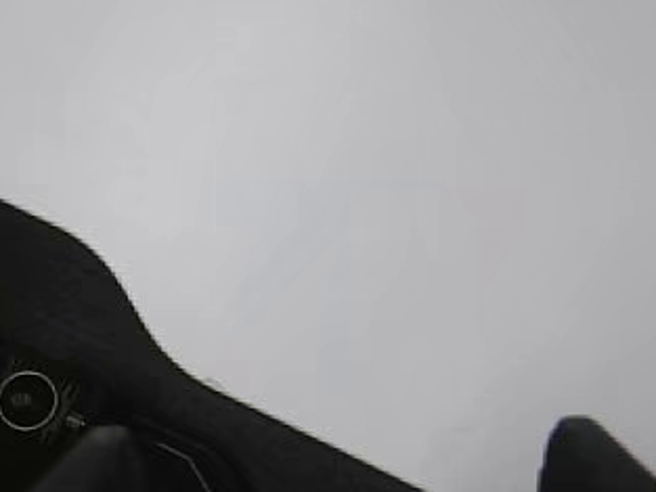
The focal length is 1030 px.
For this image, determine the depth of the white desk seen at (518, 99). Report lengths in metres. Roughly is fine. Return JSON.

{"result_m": 0.32}

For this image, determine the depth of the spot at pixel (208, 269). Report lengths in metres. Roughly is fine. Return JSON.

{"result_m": 0.32}

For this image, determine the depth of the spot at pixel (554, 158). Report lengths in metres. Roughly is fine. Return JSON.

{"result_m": 0.32}

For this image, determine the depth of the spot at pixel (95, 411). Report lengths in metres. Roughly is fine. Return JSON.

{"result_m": 0.88}

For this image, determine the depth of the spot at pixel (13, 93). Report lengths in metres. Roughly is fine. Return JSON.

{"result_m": 0.33}

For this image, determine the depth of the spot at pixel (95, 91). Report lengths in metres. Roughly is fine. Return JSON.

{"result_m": 0.33}

